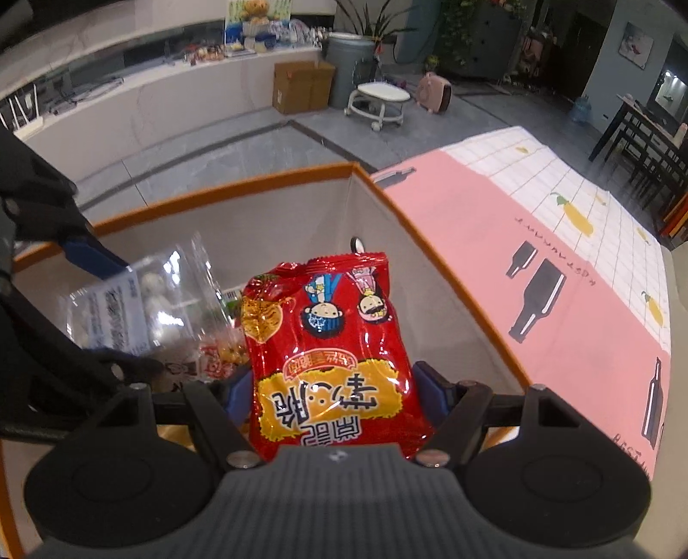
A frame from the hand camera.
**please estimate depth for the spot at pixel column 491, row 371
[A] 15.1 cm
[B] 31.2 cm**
A

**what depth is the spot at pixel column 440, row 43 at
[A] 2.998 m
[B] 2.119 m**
B

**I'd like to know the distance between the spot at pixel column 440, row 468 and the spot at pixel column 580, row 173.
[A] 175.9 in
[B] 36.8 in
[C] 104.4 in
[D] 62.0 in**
C

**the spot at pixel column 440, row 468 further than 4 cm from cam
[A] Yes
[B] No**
A

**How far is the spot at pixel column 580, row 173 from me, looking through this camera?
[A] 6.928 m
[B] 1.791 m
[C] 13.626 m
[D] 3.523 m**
B

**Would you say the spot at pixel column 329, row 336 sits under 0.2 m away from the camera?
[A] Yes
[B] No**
A

